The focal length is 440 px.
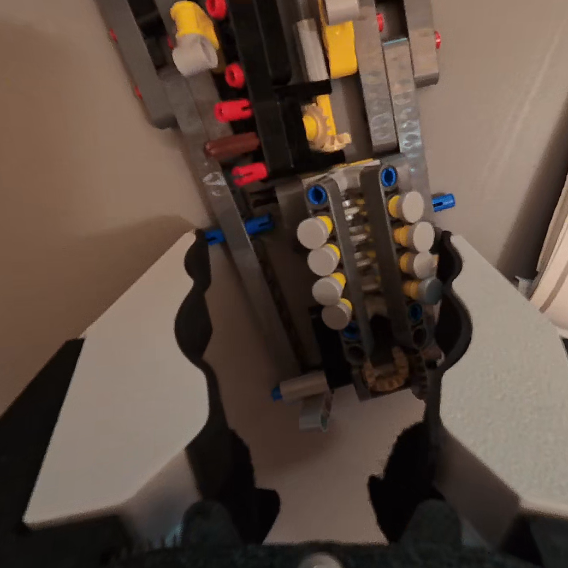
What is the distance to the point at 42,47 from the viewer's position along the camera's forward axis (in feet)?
0.457

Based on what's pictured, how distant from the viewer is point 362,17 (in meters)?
0.119

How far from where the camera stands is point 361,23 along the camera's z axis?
0.120 m

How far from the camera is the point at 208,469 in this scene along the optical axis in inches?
2.91

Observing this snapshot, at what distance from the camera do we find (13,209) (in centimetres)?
15.7

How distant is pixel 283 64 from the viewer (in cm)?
11.7

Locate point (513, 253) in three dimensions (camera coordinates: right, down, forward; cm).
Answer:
(8.3, -1.1, 14.9)

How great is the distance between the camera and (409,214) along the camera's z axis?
0.112 m

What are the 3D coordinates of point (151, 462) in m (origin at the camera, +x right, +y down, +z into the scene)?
(-0.019, 0.027, 0.069)

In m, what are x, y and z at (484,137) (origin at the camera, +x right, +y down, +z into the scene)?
(0.066, -0.048, 0.136)

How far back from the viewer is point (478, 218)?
145 mm

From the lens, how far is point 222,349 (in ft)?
0.558
